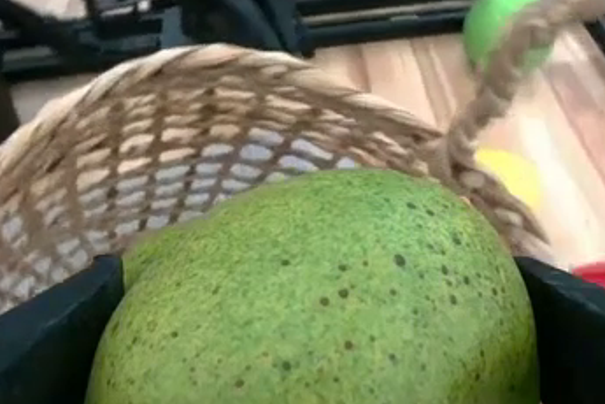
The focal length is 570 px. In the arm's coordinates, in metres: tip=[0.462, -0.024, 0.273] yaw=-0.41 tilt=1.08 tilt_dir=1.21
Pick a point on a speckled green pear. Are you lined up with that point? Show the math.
Speckled green pear: at (309, 336)
Spot straight below the gripper: (324, 277)
Error right in the picture ~ -0.003 m
Error up in the picture ~ -0.025 m
Picture right, in the arm's axes = (cos(yaw), sin(yaw)) = (cos(-0.41), sin(-0.41)) = (0.917, -0.399)
Picture up, in the arm's axes = (-sin(yaw), cos(yaw)) = (0.399, 0.917)
Move = error right * picture right + error up * picture up = -0.003 * (0.917, -0.399) + (-0.025) * (0.399, 0.917) = (-0.013, -0.022) m
Target = tip + move = (0.462, -0.024) + (-0.013, -0.022) = (0.449, -0.046) m
Length of the move = sqrt((-0.013)**2 + (-0.022)**2) = 0.026 m
Lined up (within 0.02 m)? 0.026 >= 0.02, so no
